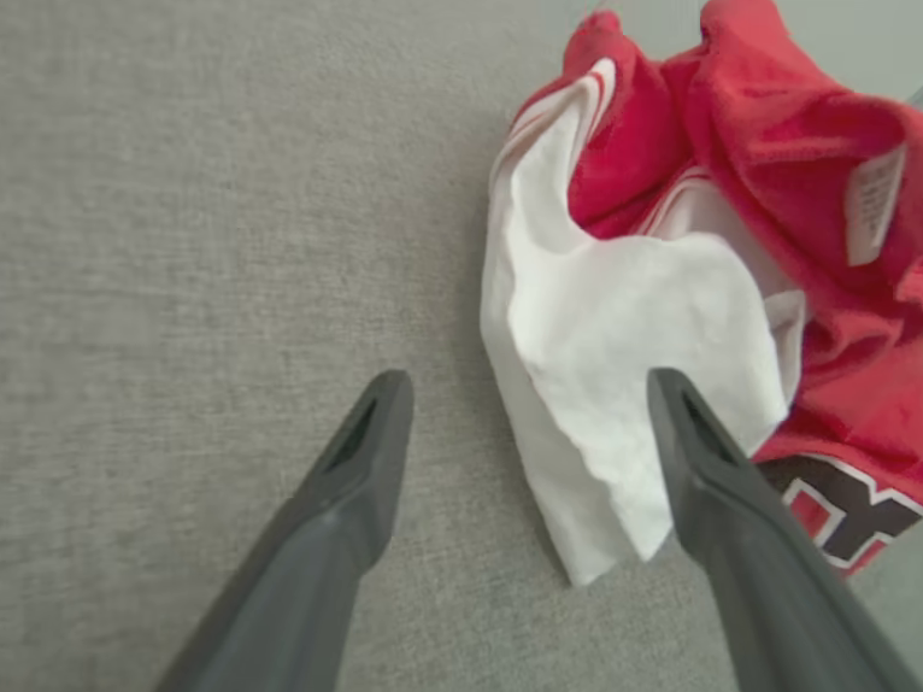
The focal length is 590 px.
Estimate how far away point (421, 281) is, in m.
0.169
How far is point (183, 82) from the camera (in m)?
0.158
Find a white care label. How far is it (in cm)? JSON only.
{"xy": [875, 177], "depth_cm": 13.0}
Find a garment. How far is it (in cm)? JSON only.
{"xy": [601, 306], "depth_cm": 13.6}
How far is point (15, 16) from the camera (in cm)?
13.9
